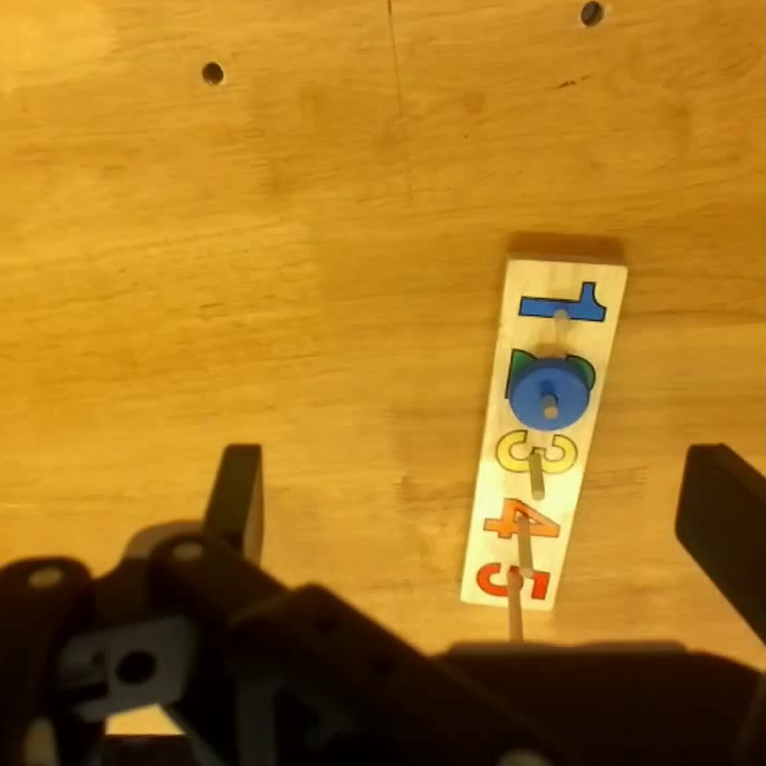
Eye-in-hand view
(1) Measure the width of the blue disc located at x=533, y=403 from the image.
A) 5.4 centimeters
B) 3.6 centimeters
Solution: B) 3.6 centimeters
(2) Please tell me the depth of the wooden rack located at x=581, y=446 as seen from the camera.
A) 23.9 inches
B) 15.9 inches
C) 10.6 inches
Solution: B) 15.9 inches
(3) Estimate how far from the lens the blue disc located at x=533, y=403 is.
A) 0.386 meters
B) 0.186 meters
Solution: A) 0.386 meters
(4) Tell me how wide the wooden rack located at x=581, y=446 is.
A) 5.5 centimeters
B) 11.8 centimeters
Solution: A) 5.5 centimeters
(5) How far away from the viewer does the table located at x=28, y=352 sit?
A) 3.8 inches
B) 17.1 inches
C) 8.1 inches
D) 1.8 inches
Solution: B) 17.1 inches
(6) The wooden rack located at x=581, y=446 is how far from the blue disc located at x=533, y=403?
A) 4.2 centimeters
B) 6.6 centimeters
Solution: A) 4.2 centimeters
